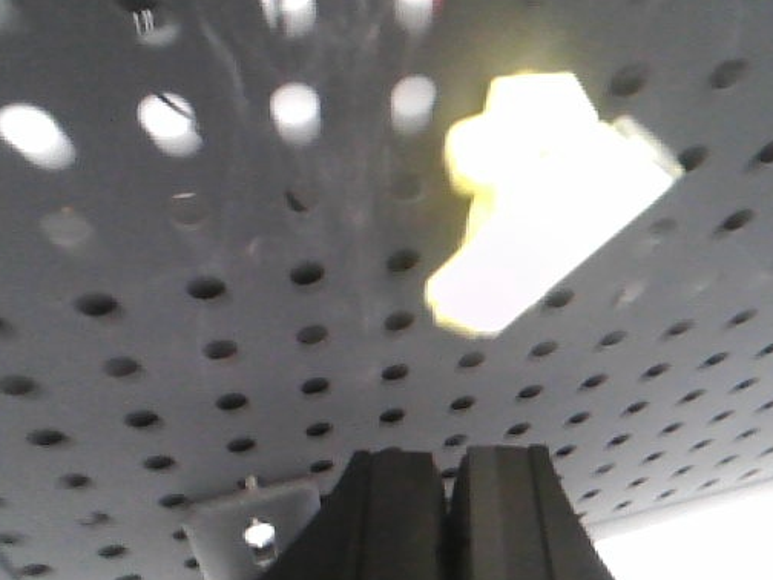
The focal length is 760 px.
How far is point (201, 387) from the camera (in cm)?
15.5
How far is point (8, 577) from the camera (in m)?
0.184
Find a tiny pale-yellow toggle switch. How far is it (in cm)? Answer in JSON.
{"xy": [555, 180], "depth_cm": 13.2}
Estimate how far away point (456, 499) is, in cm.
10.0
